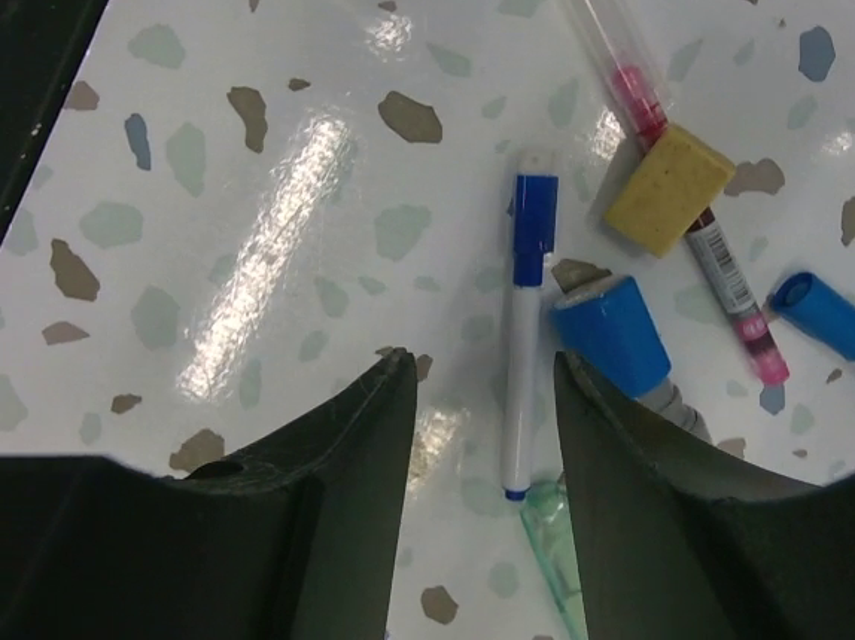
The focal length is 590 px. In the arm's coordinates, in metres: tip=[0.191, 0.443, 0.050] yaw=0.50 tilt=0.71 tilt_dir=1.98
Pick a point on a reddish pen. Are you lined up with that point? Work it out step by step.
Reddish pen: pixel (617, 48)
Going straight down, the gripper lands at: (474, 326)
Gap right in the picture ≈ 0.043 m
Gap up in the picture ≈ 0.085 m
Picture right, in the arm's axes = (cos(yaw), sin(yaw)) = (cos(0.50), sin(0.50)) = (0.878, 0.479)
Picture up, in the arm's axes = (-sin(yaw), cos(yaw)) = (-0.479, 0.878)
Move = gap right × picture right + gap up × picture up = 0.043 × (0.878, 0.479) + 0.085 × (-0.479, 0.878) = (-0.003, 0.095) m
Goal = tip + move = (0.191, 0.443) + (-0.003, 0.095) = (0.188, 0.538) m
Length of the move = √((-0.003)² + 0.095²) = 0.095 m
Lined up (within 0.02 m)? 0.095 ≥ 0.02, so no
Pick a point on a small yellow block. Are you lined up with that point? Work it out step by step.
Small yellow block: pixel (682, 174)
Going straight down, the gripper lands at: (474, 326)
Gap right in the picture ≈ 0.055 m
Gap up in the picture ≈ 0.047 m
Picture right, in the arm's axes = (cos(yaw), sin(yaw)) = (cos(0.50), sin(0.50)) = (0.878, 0.479)
Picture up, in the arm's axes = (-sin(yaw), cos(yaw)) = (-0.479, 0.878)
Move = gap right × picture right + gap up × picture up = 0.055 × (0.878, 0.479) + 0.047 × (-0.479, 0.878) = (0.026, 0.068) m
Goal = tip + move = (0.191, 0.443) + (0.026, 0.068) = (0.217, 0.511) m
Length of the move = √(0.026² + 0.068²) = 0.073 m
Lined up (within 0.02 m)? 0.073 ≥ 0.02, so no
